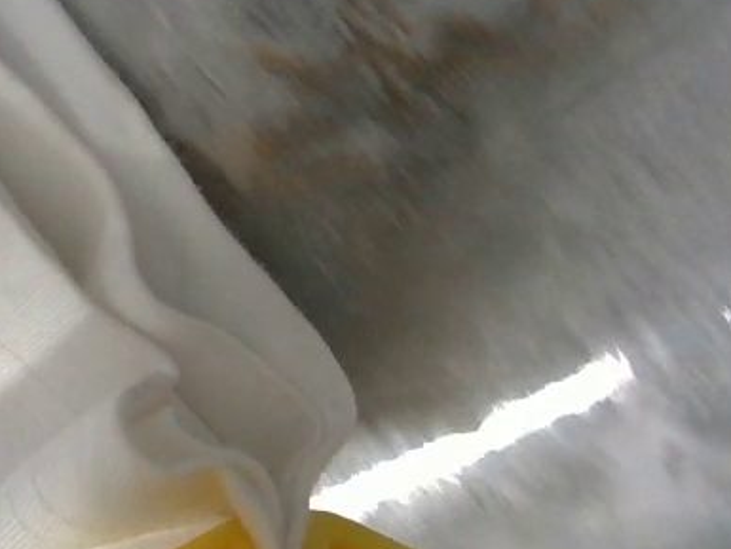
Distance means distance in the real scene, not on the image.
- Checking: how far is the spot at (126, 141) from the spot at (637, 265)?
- Roughly 6.5 centimeters
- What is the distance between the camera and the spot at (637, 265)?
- Roughly 9.4 centimeters
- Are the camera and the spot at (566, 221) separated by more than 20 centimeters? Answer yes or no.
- No
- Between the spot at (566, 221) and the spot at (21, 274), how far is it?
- Roughly 6.9 centimeters
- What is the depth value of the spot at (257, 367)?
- Roughly 9.6 centimeters
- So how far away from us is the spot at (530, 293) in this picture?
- Roughly 9.7 centimeters
